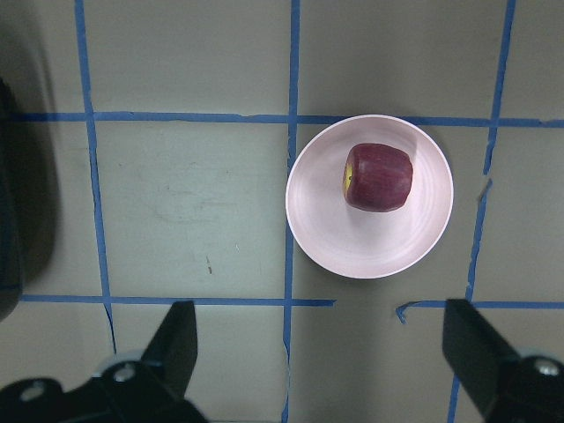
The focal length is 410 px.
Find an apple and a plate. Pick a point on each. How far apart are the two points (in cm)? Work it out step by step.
Apple: pixel (379, 169), depth ≈ 42.5 cm
Plate: pixel (359, 244), depth ≈ 52.2 cm
Difference across the image ≈ 8.5 cm
Depth difference = 52.2 − 42.5 = 9.7 cm
Straight-line distance = √(difference across the image² + depth difference²) = √(8.5² + 9.7²) = 12.9 cm
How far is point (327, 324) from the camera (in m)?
0.556
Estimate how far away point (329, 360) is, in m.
0.570
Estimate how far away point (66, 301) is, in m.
0.546
